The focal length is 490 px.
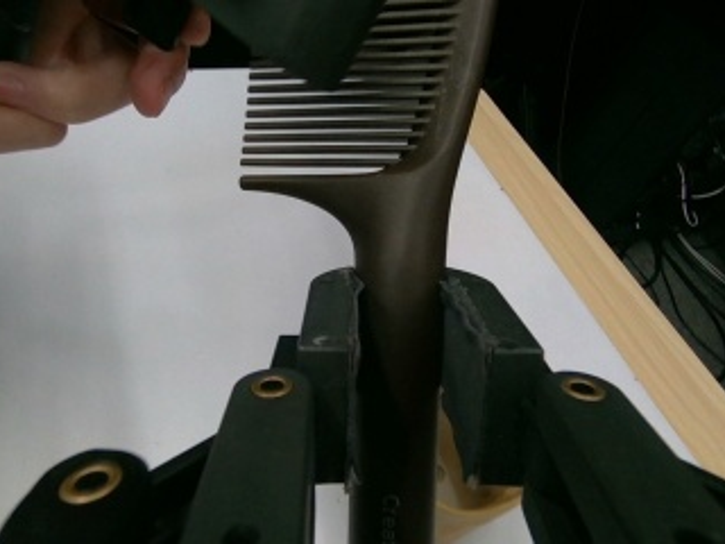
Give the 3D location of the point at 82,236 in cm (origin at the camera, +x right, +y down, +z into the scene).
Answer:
(-19.5, -2.4, 33.5)

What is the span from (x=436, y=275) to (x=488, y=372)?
2.6 cm

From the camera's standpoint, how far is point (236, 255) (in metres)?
0.35

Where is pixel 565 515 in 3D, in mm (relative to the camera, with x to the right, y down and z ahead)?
(25, 31, 62)

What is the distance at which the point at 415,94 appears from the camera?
0.09 meters

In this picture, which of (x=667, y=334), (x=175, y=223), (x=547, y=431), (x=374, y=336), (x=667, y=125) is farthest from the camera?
(x=667, y=125)

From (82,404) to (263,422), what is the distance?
0.26m

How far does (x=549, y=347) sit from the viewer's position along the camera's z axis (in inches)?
14.55

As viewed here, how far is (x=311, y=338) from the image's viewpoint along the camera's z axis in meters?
0.07

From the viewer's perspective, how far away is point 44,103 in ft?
0.57

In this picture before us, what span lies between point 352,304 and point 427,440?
0.102 feet

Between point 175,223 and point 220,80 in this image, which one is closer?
point 175,223

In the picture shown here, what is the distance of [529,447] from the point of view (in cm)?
7.2

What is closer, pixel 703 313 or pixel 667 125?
pixel 667 125

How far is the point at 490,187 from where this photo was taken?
1.531ft

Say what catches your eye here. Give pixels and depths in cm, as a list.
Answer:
- dark brown comb (402, 227): 9.0 cm

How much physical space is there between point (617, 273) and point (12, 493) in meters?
0.49

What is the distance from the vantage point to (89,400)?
273 mm
